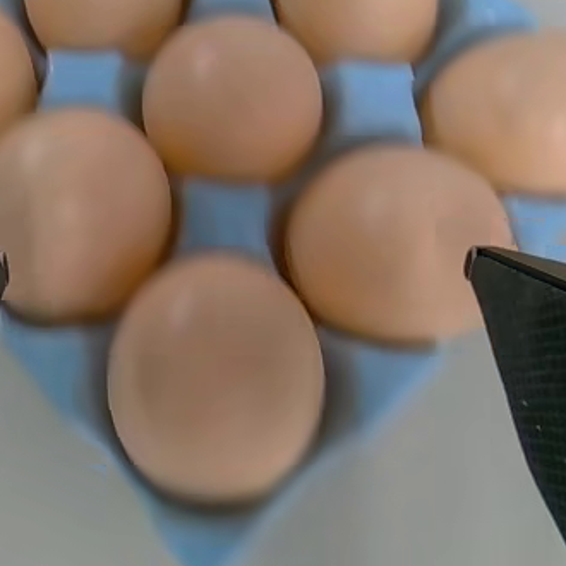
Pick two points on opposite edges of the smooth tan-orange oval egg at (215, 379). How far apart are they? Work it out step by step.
Physical size ≈ 3.8 cm
Endpoints: (108, 379), (323, 379)
Size in pixels = 323 - 108 = 215 px
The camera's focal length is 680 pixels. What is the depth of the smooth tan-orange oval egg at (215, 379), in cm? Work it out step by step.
Depth = focal length · physical size / size in pixels = 680 · 3.8 / 215 = 12.0 cm
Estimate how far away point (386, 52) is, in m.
0.163
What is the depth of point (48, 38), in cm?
16.7
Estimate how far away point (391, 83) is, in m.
0.161
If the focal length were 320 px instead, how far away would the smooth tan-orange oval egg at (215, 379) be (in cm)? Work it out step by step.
Depth = focal length · physical size / size in pixels = 320 · 3.8 / 215 = 5.7 cm
